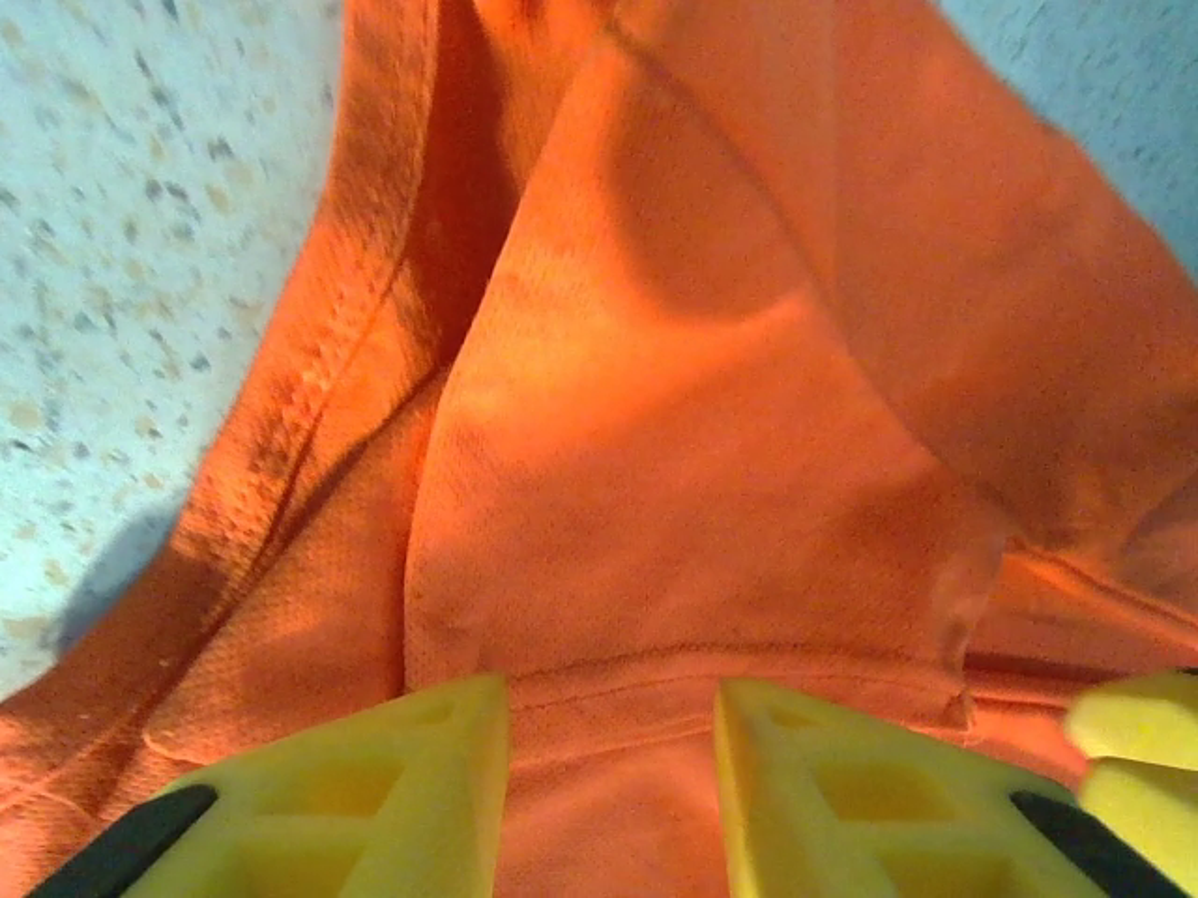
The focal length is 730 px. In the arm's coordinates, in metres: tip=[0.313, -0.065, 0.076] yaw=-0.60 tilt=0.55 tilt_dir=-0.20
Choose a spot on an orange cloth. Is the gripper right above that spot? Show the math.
Orange cloth: pixel (714, 341)
Spot straight below the gripper: (479, 572)
Offset right in the image: about 0.048 m
Offset up in the image: about 0.040 m
Image right, in the arm's axes = (cos(yaw), sin(yaw)) = (cos(-0.60), sin(-0.60)) = (0.825, -0.565)
Image up, in the arm's axes = (-sin(yaw), cos(yaw)) = (0.565, 0.825)
Move = offset right * image right + offset up * image up = 0.048 * (0.825, -0.565) + 0.040 * (0.565, 0.825) = (0.062, 0.006) m
New position = tip + move = (0.313, -0.065) + (0.062, 0.006) = (0.375, -0.059) m
Length of the move = sqrt(0.062^2 + 0.006^2) = 0.062 m
Lined up (within 0.02 m)? 0.062 >= 0.02, so no
